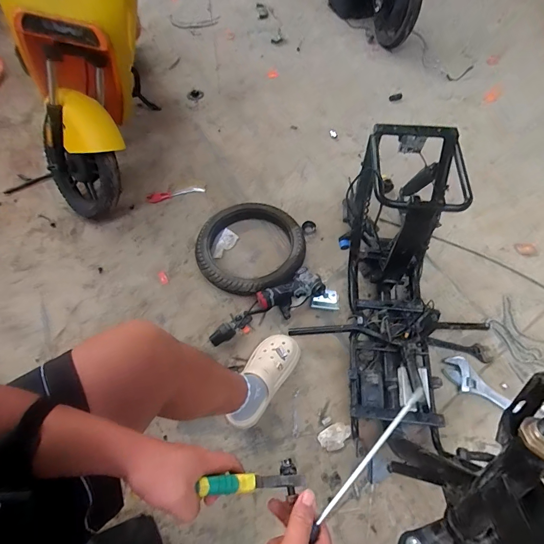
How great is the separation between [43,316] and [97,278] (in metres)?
0.19

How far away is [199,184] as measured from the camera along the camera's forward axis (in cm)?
132.4

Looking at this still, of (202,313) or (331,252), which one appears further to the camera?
(331,252)

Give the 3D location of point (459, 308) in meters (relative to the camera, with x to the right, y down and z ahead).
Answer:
(0.588, 0.114, 1.057)

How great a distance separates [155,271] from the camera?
1.13 m

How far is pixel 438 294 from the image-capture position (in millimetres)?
1077

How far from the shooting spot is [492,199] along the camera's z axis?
128.5 cm

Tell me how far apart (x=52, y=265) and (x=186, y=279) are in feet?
1.49

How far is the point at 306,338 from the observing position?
1.02 m

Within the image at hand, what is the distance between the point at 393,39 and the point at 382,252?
150.7 cm

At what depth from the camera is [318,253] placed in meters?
1.18

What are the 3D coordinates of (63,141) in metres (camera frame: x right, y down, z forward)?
(-0.642, -0.400, 1.038)

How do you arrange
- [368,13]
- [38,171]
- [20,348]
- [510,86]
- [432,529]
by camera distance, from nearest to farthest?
[432,529]
[20,348]
[38,171]
[510,86]
[368,13]

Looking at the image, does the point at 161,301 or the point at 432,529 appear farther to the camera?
the point at 161,301

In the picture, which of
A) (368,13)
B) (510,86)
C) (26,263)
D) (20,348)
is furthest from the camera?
(368,13)

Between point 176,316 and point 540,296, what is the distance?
1164 millimetres

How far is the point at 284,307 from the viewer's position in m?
1.03

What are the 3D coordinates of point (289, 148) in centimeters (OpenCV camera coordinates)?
(7.3, -53.0, 144.8)

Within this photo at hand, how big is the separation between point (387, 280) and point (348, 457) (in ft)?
1.60

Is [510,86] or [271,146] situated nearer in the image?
[271,146]

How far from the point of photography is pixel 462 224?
4.036 feet

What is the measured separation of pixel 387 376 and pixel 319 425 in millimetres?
226

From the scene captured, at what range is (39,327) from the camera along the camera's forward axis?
3.461ft
